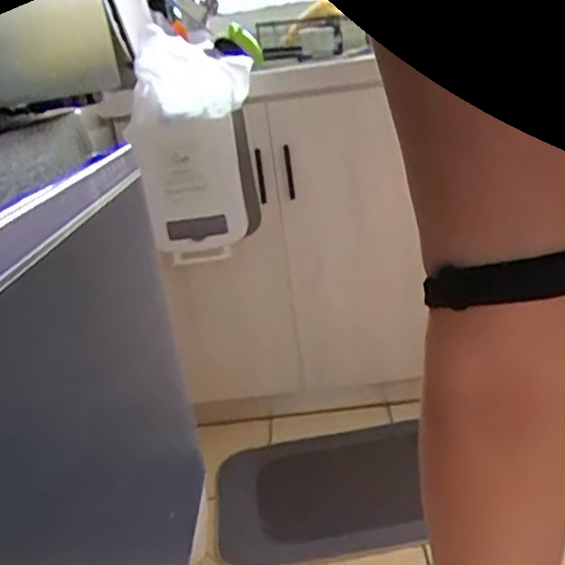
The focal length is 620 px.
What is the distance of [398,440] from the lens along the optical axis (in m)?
1.477

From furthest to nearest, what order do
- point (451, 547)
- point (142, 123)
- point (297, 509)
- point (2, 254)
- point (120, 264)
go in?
point (297, 509), point (142, 123), point (120, 264), point (451, 547), point (2, 254)

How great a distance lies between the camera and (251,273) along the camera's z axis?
54.83 inches

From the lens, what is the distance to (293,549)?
1235 mm

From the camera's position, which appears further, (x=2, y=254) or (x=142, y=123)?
(x=142, y=123)

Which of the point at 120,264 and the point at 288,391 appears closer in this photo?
the point at 120,264

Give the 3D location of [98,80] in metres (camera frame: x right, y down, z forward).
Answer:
(-0.155, -0.170, 0.522)

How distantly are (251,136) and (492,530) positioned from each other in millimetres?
1098

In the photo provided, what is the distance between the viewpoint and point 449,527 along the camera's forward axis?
324mm

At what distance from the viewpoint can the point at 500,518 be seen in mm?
316

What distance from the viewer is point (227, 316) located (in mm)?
1411

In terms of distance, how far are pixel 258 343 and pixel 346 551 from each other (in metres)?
0.499

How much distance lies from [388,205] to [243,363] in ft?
1.678

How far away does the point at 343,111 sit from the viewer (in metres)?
1.414

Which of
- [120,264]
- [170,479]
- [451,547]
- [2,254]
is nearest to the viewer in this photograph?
[2,254]

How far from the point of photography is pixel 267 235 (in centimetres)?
139.5

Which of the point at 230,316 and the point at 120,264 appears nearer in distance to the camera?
the point at 120,264

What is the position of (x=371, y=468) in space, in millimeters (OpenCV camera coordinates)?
(202, 419, 1396)

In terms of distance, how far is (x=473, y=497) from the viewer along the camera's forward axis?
1.045ft

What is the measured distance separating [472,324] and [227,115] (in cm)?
98.3

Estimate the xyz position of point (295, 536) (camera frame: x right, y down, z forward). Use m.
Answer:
(0.026, 0.522, 1.268)

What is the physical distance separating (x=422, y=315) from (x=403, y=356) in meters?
0.121

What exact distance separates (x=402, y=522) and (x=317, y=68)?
1008mm
